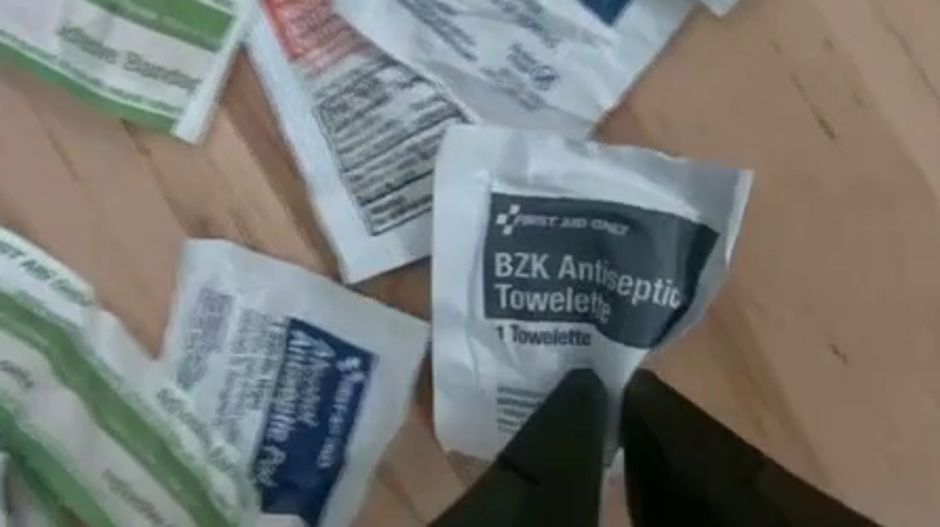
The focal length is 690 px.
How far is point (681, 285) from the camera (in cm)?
9.5
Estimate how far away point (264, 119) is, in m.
0.10
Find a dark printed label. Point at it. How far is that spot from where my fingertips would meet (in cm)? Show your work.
Where the fingertips would meet: pixel (616, 396), depth ≈ 10.9 cm
Dark printed label: pixel (593, 264), depth ≈ 9.5 cm
Forward = object depth − fingertip depth = 9.5 − 10.9 = -1.4 cm
Right of the fingertips ≈ -0.5 cm
Down from the fingertips ≈ -2.1 cm
Distance = √(forward² + right² + down²) = √((-1.4)² + (-0.5)² + (-2.1)²) = 2.6 cm
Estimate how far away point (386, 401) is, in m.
0.10
